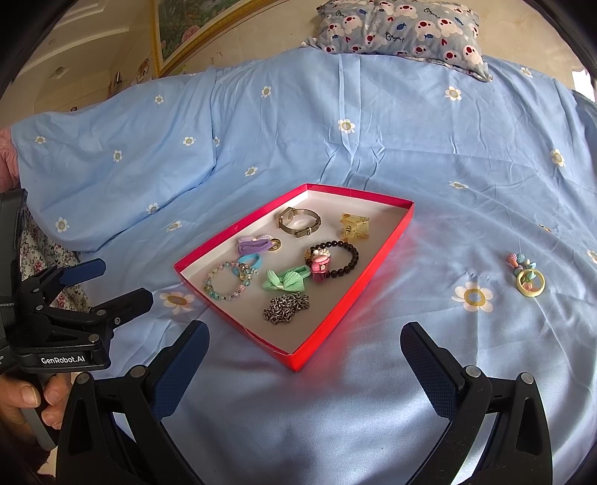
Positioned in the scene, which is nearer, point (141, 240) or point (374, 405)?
point (374, 405)

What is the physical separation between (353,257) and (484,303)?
158 millimetres

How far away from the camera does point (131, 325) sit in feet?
0.640

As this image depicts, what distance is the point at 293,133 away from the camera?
61.9cm

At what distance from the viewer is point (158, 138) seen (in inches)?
26.46

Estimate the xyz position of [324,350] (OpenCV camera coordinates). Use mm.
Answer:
(16, 75, 170)

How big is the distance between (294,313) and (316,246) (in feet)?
0.349

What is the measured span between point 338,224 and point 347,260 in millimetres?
89

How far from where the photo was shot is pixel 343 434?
105 mm

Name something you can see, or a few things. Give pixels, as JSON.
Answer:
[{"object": "pillow", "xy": [403, 26]}]

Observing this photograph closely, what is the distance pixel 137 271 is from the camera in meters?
0.368

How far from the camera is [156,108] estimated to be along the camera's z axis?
662mm

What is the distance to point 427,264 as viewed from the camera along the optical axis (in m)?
0.234

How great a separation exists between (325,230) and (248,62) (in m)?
0.997

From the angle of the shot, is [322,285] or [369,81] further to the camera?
[369,81]

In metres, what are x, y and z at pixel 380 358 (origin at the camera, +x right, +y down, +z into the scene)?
(0.056, 0.074, 0.148)

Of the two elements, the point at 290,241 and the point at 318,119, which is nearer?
the point at 290,241

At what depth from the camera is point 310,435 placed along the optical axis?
107 mm
